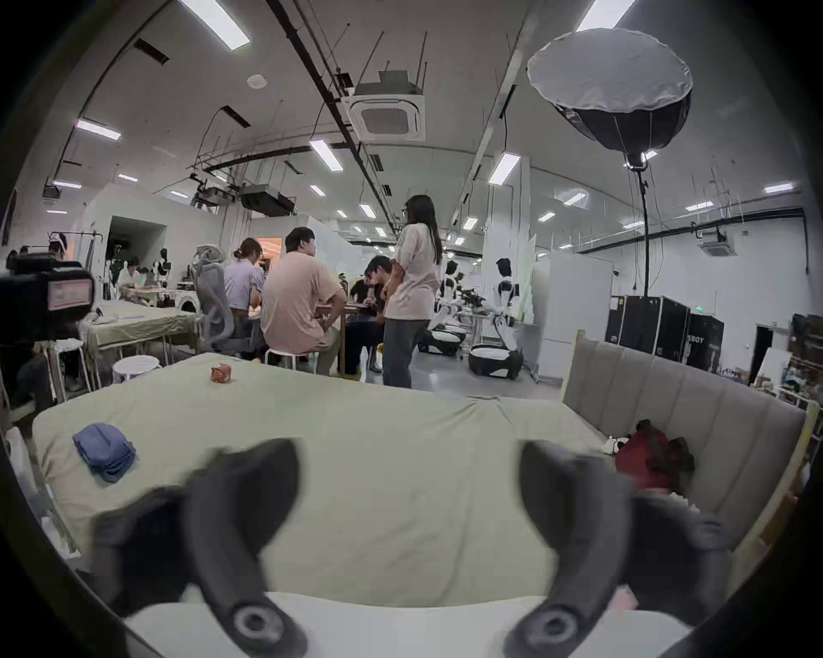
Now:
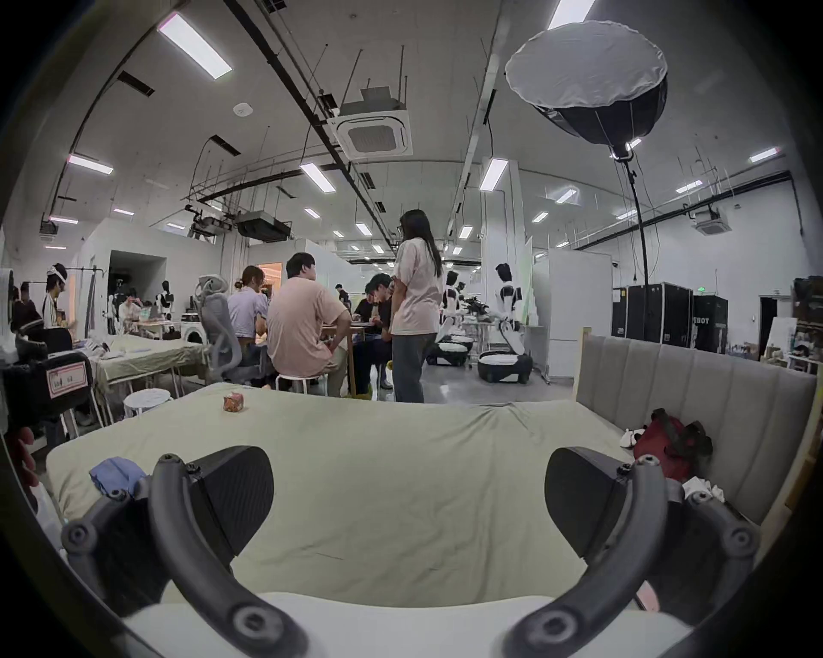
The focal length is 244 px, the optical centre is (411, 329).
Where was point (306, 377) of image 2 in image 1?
[296, 353]
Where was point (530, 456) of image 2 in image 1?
[512, 452]
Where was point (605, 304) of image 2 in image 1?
[602, 311]
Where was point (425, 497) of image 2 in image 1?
[404, 483]
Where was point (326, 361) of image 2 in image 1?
[318, 340]
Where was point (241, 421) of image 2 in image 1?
[227, 393]
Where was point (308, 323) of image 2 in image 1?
[303, 299]
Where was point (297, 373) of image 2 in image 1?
[287, 349]
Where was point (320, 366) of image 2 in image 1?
[311, 344]
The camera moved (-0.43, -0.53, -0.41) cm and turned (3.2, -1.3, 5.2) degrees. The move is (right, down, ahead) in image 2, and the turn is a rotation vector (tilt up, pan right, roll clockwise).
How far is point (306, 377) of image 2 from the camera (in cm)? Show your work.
In image 1: (296, 353)
Lens distortion: too large to triangulate
Depth ≈ 150.2 cm
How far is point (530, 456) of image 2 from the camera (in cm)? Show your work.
In image 1: (512, 452)
Lens distortion: too large to triangulate
Depth ≈ 61.7 cm
